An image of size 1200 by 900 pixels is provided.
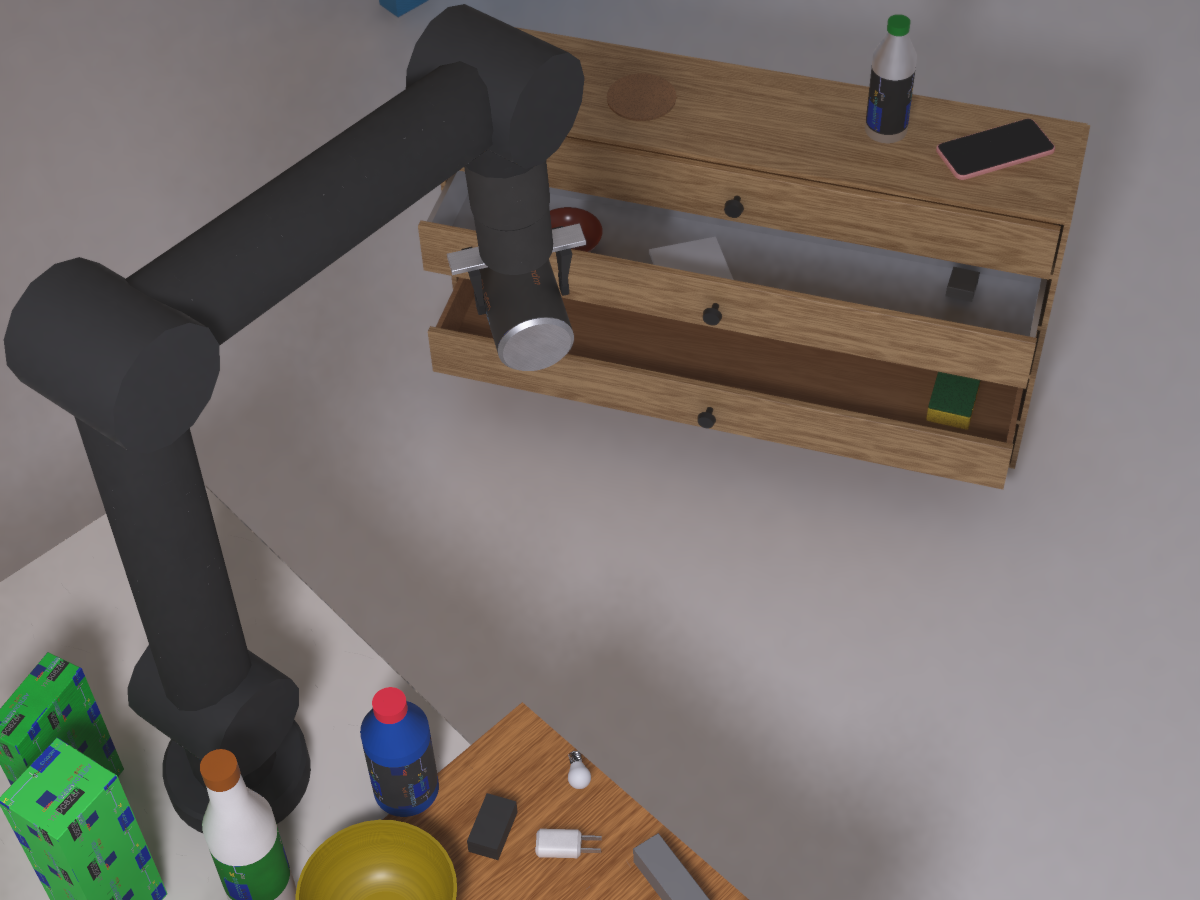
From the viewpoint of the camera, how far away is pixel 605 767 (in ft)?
8.62

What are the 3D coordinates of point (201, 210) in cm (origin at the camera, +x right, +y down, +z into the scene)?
(-69.9, -42.0, 335.7)

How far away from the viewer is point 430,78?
61.16 inches

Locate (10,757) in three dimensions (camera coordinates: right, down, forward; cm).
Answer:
(-51.2, 26.7, 166.2)

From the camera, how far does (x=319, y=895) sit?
5.577ft

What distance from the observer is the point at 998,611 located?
2.78 meters

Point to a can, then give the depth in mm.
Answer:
(527, 318), 1780 mm

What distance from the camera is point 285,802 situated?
176.2cm

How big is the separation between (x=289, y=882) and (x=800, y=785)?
105.9 centimetres

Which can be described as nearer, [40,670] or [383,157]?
[383,157]

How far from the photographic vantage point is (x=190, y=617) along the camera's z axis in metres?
1.55

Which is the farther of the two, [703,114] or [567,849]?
[703,114]

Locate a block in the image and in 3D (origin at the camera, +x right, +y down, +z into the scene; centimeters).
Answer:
[492, 826], at (-9.8, 34.3, 174.6)

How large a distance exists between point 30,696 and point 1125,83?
99.25 inches

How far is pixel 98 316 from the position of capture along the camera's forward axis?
1323mm

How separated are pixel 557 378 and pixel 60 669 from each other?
4.257ft

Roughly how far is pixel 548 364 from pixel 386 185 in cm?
38.5

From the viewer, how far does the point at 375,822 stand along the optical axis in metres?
1.71

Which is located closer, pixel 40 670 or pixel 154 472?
pixel 154 472
